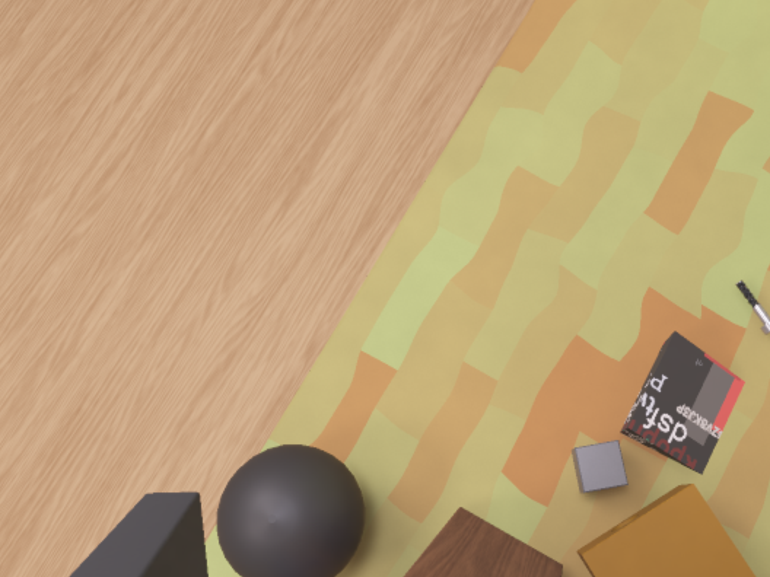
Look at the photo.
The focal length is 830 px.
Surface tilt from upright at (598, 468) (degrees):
90°
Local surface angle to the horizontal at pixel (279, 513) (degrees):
8°
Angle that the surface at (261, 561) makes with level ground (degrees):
35°
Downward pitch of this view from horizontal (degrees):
73°
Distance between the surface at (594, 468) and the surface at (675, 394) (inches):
2 in
